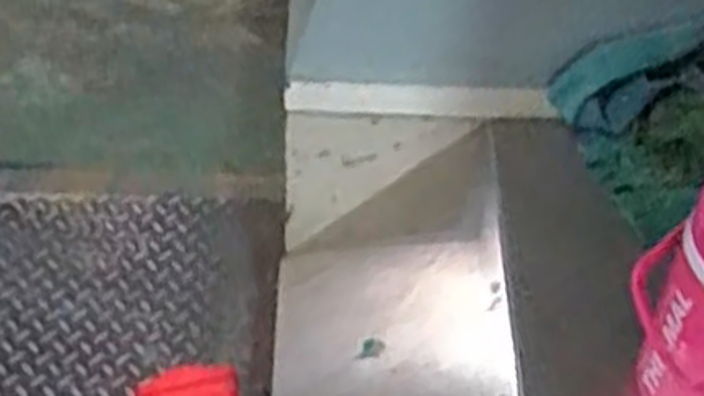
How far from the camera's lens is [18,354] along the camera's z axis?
1.870 meters

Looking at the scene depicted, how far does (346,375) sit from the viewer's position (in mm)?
1219

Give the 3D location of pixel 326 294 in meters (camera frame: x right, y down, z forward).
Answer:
(-0.031, 0.118, 1.360)

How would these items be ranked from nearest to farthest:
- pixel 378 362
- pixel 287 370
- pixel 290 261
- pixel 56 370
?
pixel 378 362, pixel 287 370, pixel 290 261, pixel 56 370

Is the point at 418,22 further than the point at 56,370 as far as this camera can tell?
No

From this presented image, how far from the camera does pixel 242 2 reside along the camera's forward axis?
2.841 m

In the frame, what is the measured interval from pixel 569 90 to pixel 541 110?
40 mm

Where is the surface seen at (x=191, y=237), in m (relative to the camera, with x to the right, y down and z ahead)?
(-0.292, 0.071, 2.024)

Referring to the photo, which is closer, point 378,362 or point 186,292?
point 378,362

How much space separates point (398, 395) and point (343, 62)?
38.9cm

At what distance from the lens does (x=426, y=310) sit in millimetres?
1161

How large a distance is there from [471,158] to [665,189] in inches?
8.29

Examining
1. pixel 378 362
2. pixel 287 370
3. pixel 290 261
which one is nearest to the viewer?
pixel 378 362

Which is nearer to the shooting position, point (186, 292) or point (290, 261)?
point (290, 261)

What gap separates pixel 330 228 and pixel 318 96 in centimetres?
22.0

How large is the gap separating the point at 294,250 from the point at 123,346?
57.7cm

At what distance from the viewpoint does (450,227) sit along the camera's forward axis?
4.000ft

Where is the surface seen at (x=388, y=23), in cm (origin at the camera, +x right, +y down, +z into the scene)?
(4.1, -19.6, 124.5)

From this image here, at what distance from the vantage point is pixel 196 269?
1.982m

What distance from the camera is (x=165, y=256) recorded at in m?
2.018

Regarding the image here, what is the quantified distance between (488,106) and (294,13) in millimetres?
243

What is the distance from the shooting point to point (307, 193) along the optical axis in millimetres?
1378

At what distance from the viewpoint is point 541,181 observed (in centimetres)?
121.6
